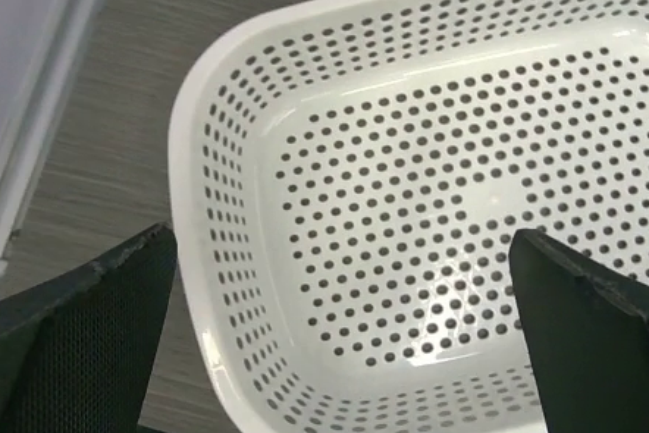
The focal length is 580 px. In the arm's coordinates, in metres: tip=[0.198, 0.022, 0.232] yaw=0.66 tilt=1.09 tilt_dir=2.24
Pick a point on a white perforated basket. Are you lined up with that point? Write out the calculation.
White perforated basket: at (618, 94)
Going straight down, the gripper lands at: (357, 271)
Gap right in the picture ≈ 0.176 m
Gap up in the picture ≈ 0.116 m
Picture right, in the arm's axes = (cos(yaw), sin(yaw)) = (cos(0.66), sin(0.66)) = (0.790, 0.613)
Picture up, in the arm's axes = (-sin(yaw), cos(yaw)) = (-0.613, 0.790)
Move = gap right · picture right + gap up · picture up = 0.176 · (0.790, 0.613) + 0.116 · (-0.613, 0.790) = (0.068, 0.200) m
Target = tip + move = (0.198, 0.022) + (0.068, 0.200) = (0.266, 0.222) m
Length of the move = √(0.068² + 0.200²) = 0.211 m
Lined up (within 0.02 m)? 0.211 ≥ 0.02, so no
